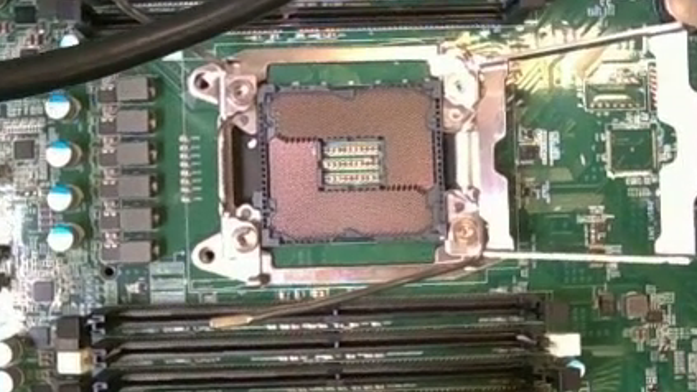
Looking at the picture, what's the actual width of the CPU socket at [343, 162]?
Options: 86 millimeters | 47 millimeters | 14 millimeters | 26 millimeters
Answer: 86 millimeters
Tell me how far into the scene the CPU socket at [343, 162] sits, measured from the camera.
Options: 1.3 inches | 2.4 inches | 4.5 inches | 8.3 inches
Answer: 8.3 inches
